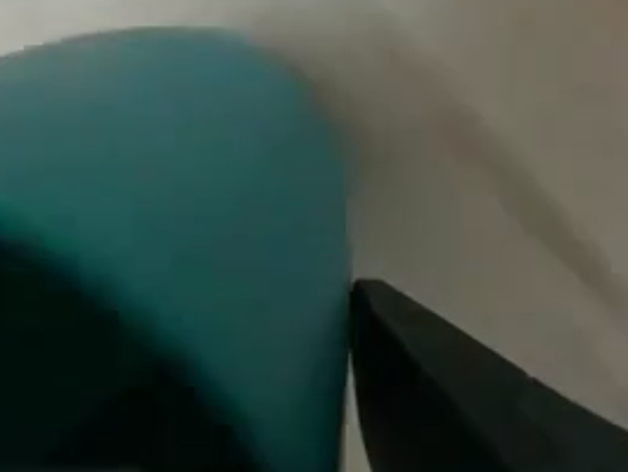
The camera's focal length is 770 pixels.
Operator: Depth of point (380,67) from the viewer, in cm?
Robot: 15 cm
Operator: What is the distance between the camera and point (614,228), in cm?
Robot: 15 cm
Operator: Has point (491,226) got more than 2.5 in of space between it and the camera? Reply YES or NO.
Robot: YES
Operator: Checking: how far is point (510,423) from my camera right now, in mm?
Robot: 68 mm
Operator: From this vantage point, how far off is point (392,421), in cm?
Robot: 9 cm
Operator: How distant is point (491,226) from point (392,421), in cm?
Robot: 8 cm
